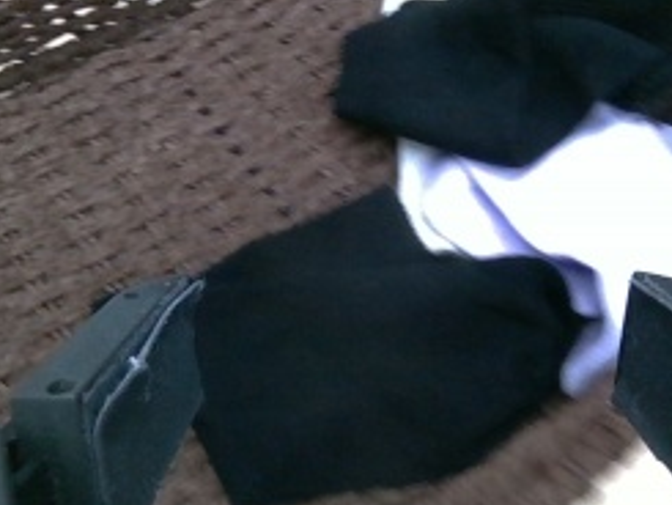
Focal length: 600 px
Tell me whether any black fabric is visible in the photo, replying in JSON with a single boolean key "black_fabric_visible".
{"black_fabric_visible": true}
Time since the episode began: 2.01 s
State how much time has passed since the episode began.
2.01 s
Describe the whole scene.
Black and white pieces of fabric lie on a brown woven surface, seen from close up. Dark gripper jaws show at the left and right edges of the view. The image is somewhat blurry, and the white fabric looks brightly lit.
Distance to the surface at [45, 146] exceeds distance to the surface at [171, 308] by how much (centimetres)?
It's 16.7 cm farther away.
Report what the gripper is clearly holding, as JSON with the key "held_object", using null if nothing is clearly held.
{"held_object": null}
